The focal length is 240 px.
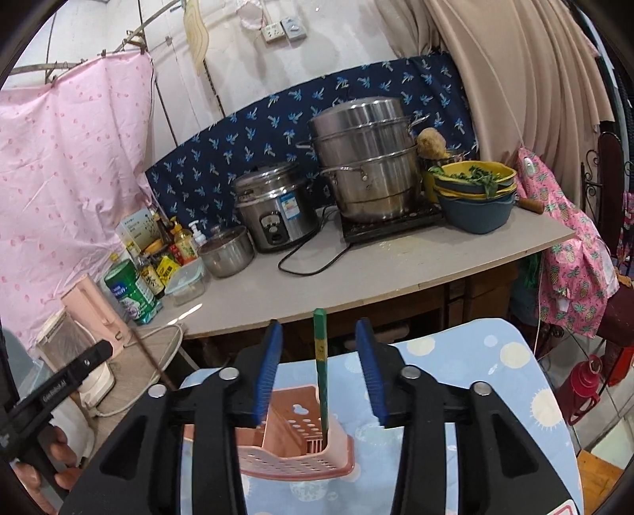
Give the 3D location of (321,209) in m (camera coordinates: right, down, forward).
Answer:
(0.012, -0.238, 1.011)

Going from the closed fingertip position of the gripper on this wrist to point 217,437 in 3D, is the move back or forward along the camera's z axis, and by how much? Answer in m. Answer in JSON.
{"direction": "back", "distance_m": 0.081}

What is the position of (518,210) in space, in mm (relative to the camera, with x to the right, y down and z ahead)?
(600, -167, 541)

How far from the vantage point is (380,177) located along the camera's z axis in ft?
1.821

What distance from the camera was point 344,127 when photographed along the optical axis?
0.510 metres

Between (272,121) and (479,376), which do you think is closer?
(479,376)

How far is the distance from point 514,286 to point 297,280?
0.727 metres

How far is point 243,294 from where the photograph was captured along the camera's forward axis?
63.1cm

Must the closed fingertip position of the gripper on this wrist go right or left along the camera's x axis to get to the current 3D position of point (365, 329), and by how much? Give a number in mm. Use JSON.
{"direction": "right", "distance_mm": 20}

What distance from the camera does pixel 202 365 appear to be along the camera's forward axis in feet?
2.077

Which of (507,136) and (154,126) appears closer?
(507,136)

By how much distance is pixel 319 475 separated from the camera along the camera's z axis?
0.223m

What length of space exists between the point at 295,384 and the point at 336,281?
25.1cm

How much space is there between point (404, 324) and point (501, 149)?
29.93 inches

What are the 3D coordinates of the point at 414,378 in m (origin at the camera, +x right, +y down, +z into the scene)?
(0.032, 0.038, 0.072)

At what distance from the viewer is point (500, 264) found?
1.395 feet

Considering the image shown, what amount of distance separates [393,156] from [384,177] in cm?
5.7

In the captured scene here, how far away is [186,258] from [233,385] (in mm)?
956

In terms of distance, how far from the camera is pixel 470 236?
52.5cm

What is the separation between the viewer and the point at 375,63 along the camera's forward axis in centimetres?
67.1

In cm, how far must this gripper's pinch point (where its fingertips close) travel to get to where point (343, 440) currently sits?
19.6

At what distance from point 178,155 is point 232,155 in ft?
0.886

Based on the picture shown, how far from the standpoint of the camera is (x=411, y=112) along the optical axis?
0.765 metres

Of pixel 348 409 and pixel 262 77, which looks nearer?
pixel 348 409

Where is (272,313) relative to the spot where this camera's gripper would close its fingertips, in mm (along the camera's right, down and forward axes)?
(-102, 66, 393)

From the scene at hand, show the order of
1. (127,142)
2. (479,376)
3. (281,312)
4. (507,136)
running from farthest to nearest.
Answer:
(127,142)
(507,136)
(281,312)
(479,376)

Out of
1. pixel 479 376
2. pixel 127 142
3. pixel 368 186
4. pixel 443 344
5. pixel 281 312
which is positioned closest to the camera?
pixel 479 376
